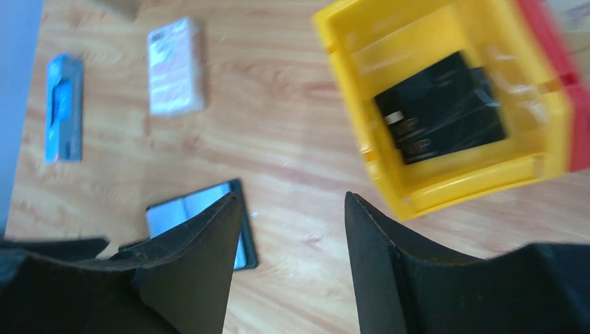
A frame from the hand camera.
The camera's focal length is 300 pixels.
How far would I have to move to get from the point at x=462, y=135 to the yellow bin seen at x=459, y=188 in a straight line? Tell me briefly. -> Around 2.2 inches, point to point.
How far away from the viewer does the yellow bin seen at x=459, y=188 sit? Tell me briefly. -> Estimated at 8.9 inches.
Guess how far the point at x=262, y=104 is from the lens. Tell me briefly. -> About 13.5 inches from the camera.
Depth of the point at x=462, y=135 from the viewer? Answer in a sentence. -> That's 10.0 inches.
